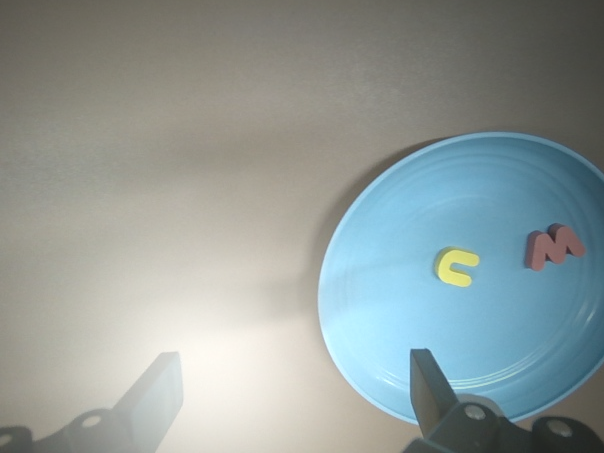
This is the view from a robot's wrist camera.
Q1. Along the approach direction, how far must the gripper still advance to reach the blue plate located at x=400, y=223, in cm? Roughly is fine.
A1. approximately 8 cm

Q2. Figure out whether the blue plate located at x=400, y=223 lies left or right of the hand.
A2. right

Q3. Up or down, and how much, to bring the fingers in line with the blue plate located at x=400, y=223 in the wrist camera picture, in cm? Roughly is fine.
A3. 4 cm up

